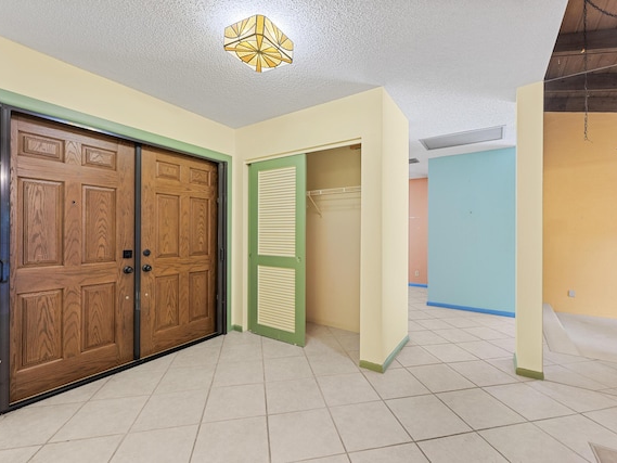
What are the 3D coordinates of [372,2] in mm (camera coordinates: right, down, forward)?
(374, -1328, 1556)

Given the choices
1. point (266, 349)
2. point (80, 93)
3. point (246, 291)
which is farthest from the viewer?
point (246, 291)

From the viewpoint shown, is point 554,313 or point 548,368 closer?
point 548,368

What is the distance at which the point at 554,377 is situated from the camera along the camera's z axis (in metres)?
2.30

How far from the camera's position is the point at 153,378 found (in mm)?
2383

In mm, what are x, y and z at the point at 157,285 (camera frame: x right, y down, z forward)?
(-1549, 558, 2830)

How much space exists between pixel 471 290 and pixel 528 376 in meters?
2.29

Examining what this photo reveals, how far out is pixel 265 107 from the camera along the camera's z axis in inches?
115

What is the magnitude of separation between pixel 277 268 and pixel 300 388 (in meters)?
1.36

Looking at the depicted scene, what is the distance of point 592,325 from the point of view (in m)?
3.18

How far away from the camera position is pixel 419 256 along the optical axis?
6729 millimetres

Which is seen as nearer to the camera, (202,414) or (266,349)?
(202,414)

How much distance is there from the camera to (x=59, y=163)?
7.27 feet

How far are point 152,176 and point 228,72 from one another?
4.28ft

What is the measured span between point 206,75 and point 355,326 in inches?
127

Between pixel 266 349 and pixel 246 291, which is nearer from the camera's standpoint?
pixel 266 349

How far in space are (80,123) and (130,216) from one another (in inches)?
33.3

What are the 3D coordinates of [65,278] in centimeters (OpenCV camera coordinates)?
(-196, 38, 224)

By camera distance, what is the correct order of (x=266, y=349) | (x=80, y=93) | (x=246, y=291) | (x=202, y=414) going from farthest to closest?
(x=246, y=291)
(x=266, y=349)
(x=80, y=93)
(x=202, y=414)

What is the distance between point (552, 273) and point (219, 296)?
13.7 ft

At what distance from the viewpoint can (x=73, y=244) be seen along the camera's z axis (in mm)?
2286

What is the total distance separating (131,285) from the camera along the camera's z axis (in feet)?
8.69

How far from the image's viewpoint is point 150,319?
9.08 feet
